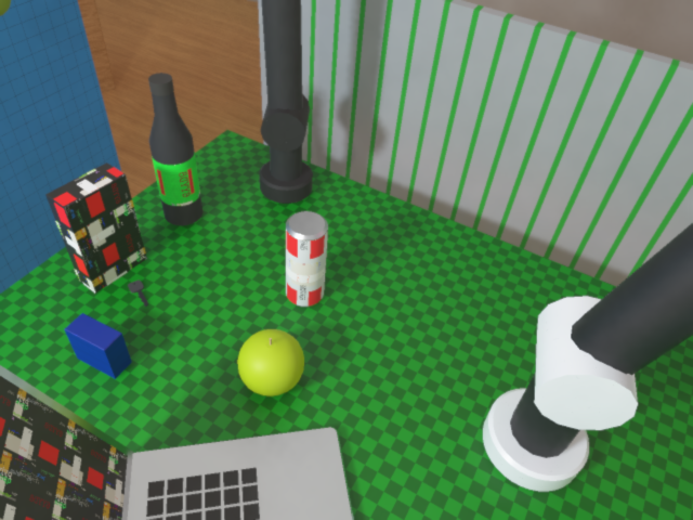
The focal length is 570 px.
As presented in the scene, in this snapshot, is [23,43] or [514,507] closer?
[514,507]

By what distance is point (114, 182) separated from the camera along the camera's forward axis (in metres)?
0.71

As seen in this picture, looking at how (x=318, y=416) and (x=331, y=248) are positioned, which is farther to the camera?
(x=331, y=248)

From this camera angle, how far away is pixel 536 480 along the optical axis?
60.8 centimetres

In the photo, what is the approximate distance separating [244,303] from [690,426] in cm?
58.8

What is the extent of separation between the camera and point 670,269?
0.43 metres

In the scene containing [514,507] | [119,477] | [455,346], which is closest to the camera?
[119,477]

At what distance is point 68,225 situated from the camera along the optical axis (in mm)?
694

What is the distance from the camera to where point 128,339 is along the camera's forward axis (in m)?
0.73

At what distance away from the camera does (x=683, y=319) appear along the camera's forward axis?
1.428 feet

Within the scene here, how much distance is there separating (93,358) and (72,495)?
204 mm

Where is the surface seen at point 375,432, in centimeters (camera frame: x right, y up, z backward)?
(3.3, -20.1, -66.3)

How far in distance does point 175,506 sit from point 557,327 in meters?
0.42

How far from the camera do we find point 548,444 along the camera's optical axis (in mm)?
600

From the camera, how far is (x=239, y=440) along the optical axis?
2.073 ft

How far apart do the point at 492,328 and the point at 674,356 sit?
247 millimetres

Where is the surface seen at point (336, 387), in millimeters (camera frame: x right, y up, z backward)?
(-13, -157, -702)
